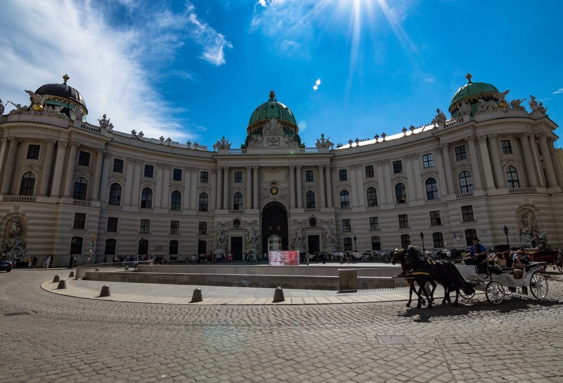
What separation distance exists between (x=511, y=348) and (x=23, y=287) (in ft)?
79.4

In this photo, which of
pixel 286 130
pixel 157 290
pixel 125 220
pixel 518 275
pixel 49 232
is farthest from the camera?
pixel 286 130

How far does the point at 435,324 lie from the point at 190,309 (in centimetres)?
851

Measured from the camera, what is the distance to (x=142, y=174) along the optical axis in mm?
44562

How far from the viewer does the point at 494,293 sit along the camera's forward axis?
10.6m

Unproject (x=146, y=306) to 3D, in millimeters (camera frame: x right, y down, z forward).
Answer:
(-5556, 4734, 11773)

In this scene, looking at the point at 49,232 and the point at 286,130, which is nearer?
the point at 49,232

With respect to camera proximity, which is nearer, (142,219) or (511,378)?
(511,378)

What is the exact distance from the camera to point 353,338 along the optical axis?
22.5 feet

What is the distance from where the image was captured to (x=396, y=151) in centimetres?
4559

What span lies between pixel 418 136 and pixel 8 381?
48584 mm

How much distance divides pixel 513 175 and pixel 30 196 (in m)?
61.6

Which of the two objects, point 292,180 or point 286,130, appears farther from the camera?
point 286,130

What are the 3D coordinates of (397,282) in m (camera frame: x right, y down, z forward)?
(6.42, 5.01, 15.75)

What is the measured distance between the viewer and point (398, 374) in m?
4.80

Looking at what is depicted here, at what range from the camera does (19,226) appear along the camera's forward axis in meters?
33.9

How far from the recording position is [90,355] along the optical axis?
603 cm

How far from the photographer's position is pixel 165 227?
44.3 m

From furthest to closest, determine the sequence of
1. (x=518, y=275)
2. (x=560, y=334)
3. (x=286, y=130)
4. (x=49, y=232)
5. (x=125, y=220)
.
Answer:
(x=286, y=130)
(x=125, y=220)
(x=49, y=232)
(x=518, y=275)
(x=560, y=334)

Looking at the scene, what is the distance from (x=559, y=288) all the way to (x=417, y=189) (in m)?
30.4

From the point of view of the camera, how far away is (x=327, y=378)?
4.77 m

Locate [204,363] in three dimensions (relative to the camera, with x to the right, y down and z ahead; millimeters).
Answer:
(-1491, 3323, 5531)

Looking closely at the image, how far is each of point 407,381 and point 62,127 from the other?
47149mm
